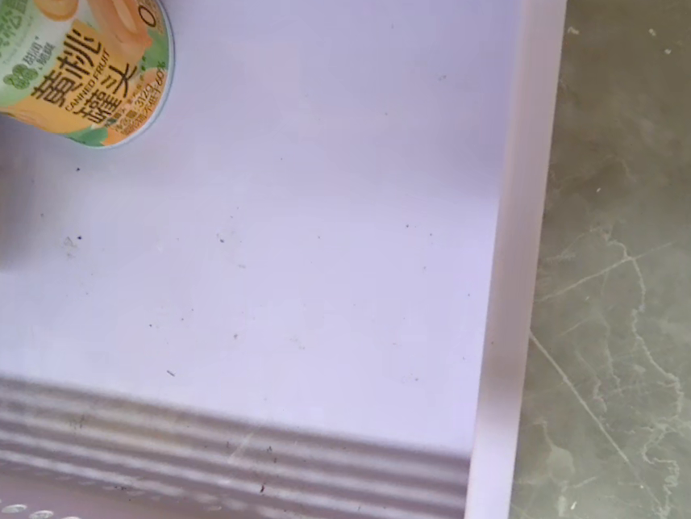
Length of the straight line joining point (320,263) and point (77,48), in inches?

4.5

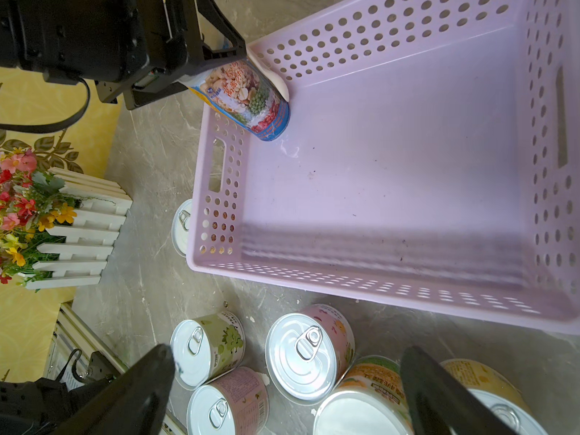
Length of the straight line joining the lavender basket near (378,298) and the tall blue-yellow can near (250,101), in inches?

9.4

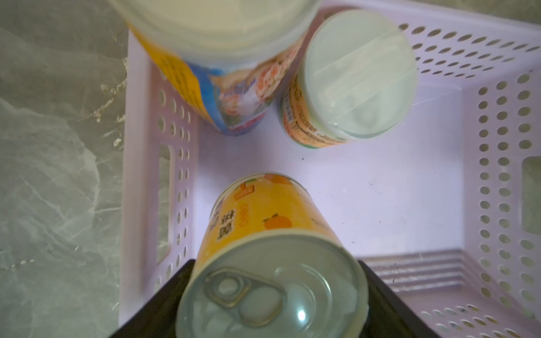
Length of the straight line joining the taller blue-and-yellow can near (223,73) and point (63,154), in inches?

7.6

